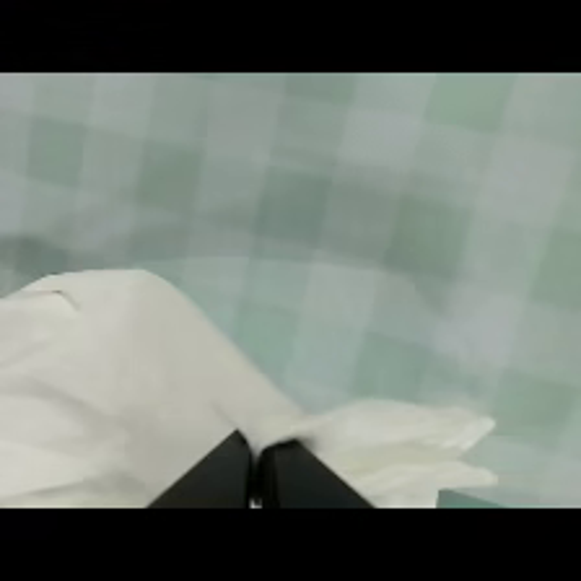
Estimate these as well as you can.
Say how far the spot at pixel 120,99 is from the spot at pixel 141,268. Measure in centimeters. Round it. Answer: Looks like 10 cm.
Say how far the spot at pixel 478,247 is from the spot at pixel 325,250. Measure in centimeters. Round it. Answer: Looks like 8 cm.
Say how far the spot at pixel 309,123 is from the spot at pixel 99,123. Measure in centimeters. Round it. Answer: Looks like 13 cm.
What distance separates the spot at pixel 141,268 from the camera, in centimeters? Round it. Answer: The depth is 38 cm.
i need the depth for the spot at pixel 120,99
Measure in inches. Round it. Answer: The camera is 14 in from the spot at pixel 120,99.
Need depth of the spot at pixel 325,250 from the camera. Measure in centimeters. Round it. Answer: It's 35 cm away.
